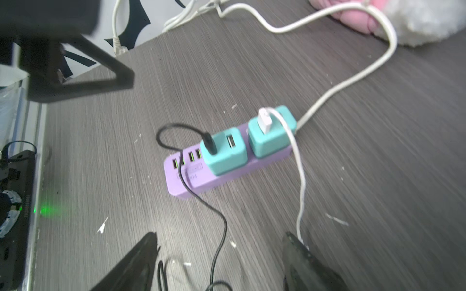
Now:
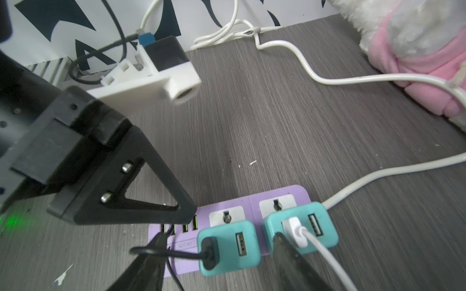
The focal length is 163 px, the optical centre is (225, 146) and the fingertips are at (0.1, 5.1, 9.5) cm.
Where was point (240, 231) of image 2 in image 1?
[229, 134]
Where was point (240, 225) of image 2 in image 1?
[229, 130]
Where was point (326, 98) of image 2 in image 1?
[284, 43]
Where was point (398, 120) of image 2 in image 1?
[340, 46]
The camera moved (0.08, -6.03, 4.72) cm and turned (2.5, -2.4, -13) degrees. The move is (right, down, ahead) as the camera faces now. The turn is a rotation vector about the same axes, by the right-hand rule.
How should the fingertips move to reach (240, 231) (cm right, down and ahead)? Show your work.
Same point in image 1: (229, 134)
Lens distortion: small
Without the rotation = (229, 134) rotated by (-2.5, 2.4, 13) degrees = (238, 143)
Parallax in y = 143 - 231 = -88 px
Pixels from centre = 143 - 146 = -3 px
Depth = (focal length * move down - pixels from centre * move ahead) / parallax = (163 * (-6.03) - (-3) * 4.72) / (-88) = (-982.89 - (-14.16)) / (-88) = -968.73 / (-88) = 11.0 cm
Right of the camera: about 1.0 cm
Down from the camera: about 5.4 cm
Offset = (right, down, depth) - fingertips = (1.0, 5.4, 11.0) - (0.1, 5.1, 9.5) = (0.9, 0.3, 1.5) cm
If I closed now, would that point be between the fingertips? maybe
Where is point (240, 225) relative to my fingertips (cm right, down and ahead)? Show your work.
Same point in image 1: (229, 130)
Lens distortion: small
Without the rotation = (229, 130) rotated by (-2.5, 2.4, 13) degrees = (238, 139)
Parallax in y = 139 - 225 = -86 px
Pixels from centre = 139 - 146 = -7 px
Depth = (focal length * move down - pixels from centre * move ahead) / parallax = (163 * (-6.03) - (-7) * 4.72) / (-86) = (-982.89 - (-33.04)) / (-86) = -949.85 / (-86) = 11.0 cm
Right of the camera: about 1.0 cm
Down from the camera: about 5.0 cm
Offset = (right, down, depth) - fingertips = (1.0, 5.0, 11.0) - (0.1, 5.1, 9.5) = (0.9, -0.1, 1.5) cm
If I closed now, would that point be between the fingertips? maybe
